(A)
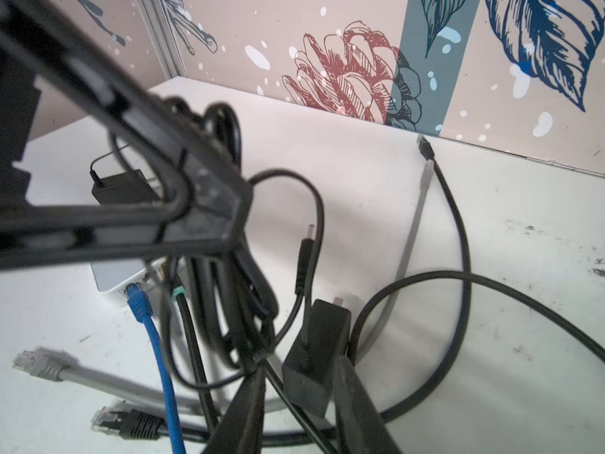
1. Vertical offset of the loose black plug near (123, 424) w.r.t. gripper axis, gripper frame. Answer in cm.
Relative to where the jaws point in the wrist view, the loose black plug near (123, 424) is 9.2 cm down.
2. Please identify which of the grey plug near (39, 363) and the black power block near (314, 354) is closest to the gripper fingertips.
Between the grey plug near (39, 363) and the black power block near (314, 354), the end effector is closest to the black power block.
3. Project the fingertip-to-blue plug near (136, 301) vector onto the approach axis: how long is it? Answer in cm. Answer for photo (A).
Along the gripper's pointing direction, the blue plug near (136, 301) lies ahead of the fingertips by 9.8 cm.
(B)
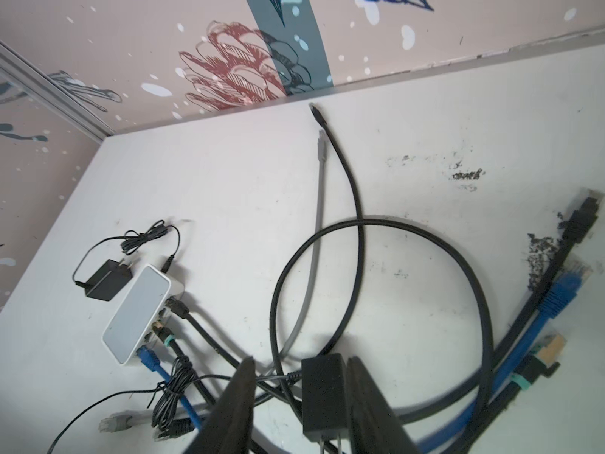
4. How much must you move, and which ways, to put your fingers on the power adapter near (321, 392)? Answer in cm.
Reaching the power adapter near (321, 392) means the fingers travel 1.8 cm to the right, 10.8 cm down and 5.7 cm forward.
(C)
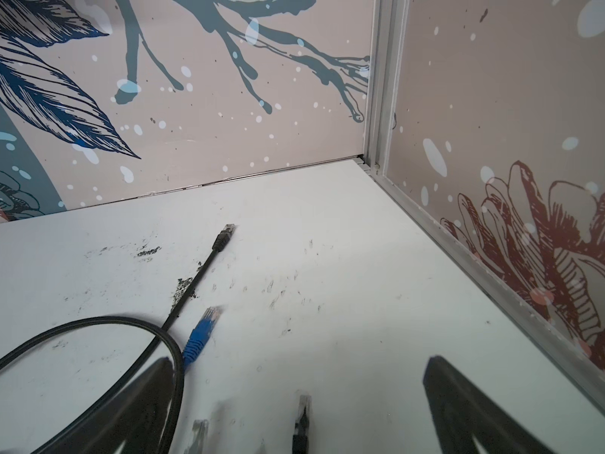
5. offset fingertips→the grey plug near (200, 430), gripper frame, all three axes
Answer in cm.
From the current fingertip position, the grey plug near (200, 430) is reached by moving 6.7 cm to the left, 10.9 cm down and 3.4 cm forward.
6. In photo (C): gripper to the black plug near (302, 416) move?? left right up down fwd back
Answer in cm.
In the end effector's own frame, reaching the black plug near (302, 416) takes a move of 0.3 cm to the right, 10.3 cm down and 3.9 cm forward.
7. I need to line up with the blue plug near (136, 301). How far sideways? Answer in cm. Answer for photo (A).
Centering the tool tip on the blue plug near (136, 301) calls for a sideways translation of 13.1 cm to the left.
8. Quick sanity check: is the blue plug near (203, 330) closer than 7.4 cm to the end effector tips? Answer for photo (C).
Nope.
